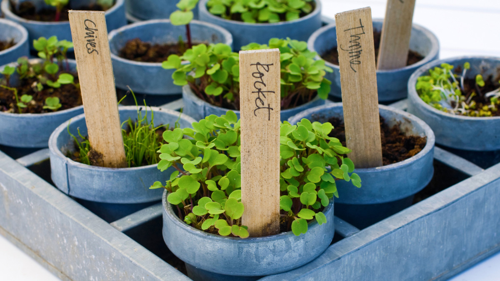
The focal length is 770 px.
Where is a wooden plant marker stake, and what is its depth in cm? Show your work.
Position in the image: (260, 139)
Edge pixels: (259, 50), (262, 235)
Span in the image = √((262 − 259)² + (235 − 50)²) = 185 px
True span ≈ 7.9 cm
Distance from the camera = focal length × true span / span in the image = 770 × 7.9 / 185 = 32.9 cm
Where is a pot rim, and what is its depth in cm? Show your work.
Position in the image: (220, 237)
Edge pixels: (164, 212), (332, 222)
Span in the image = √((332 − 164)² + (222 − 212)²) = 168 px
True span ≈ 7.6 cm
Distance from the camera = focal length × true span / span in the image = 770 × 7.6 / 168 = 34.8 cm
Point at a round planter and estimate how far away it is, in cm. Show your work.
Position in the image: (244, 249)
Edge pixels: (167, 246), (325, 249)
Span in the image = √((325 − 167)² + (249 − 246)²) = 158 px
True span ≈ 7.1 cm
Distance from the camera = focal length × true span / span in the image = 770 × 7.1 / 158 = 34.6 cm
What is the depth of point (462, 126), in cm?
44.3
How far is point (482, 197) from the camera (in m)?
0.41
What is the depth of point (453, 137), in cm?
44.9
